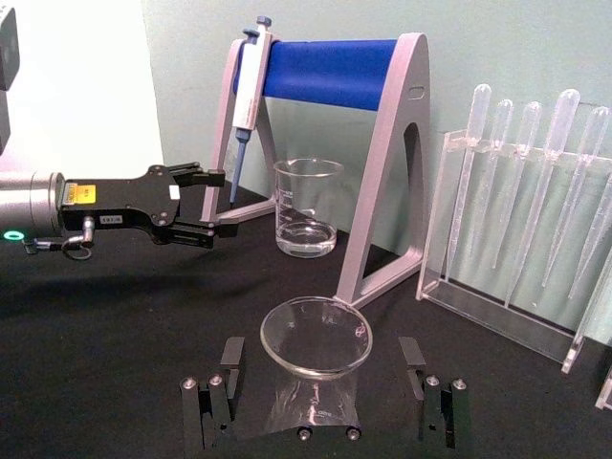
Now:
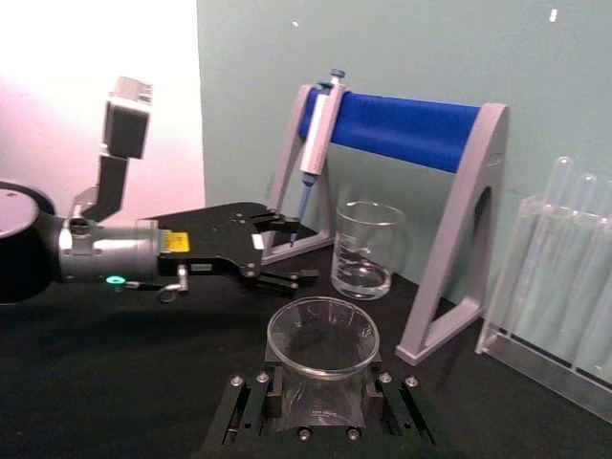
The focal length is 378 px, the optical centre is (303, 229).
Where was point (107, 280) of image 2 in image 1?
[5, 236]
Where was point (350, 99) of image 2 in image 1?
[279, 48]
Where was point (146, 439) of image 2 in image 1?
[55, 398]
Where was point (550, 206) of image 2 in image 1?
[474, 138]
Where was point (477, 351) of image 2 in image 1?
[417, 297]
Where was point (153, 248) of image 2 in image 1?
[51, 198]
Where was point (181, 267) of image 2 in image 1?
[87, 219]
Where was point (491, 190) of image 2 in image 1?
[418, 128]
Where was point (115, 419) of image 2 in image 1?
[23, 381]
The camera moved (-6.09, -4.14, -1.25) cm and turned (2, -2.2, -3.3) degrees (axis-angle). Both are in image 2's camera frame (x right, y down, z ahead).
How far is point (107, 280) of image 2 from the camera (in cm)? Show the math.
Same point in image 1: (5, 236)
Lens distortion: small
With the camera's turn undone = (5, 236) rotated by (-2, 2.2, 3.3) degrees = (27, 233)
Parallax in x = 27 - 107 = -80 px
Pixels from centre = 27 - 303 = -276 px
Depth = (focal length * move right - pixels from centre * move ahead) / parallax = (378 * (-6.09) - (-276) * (-1.25)) / (-80) = (-2302.02 - 345) / (-80) = -2647.02 / (-80) = 33.1 cm
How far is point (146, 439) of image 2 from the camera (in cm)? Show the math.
Same point in image 1: (55, 398)
Lens distortion: small
With the camera's turn undone = (55, 398) rotated by (-2, 2.2, 3.3) degrees = (62, 396)
Parallax in x = 62 - 146 = -84 px
Pixels from centre = 62 - 303 = -241 px
Depth = (focal length * move right - pixels from centre * move ahead) / parallax = (378 * (-6.09) - (-241) * (-1.25)) / (-84) = (-2302.02 - 301.25) / (-84) = -2603.27 / (-84) = 31.0 cm
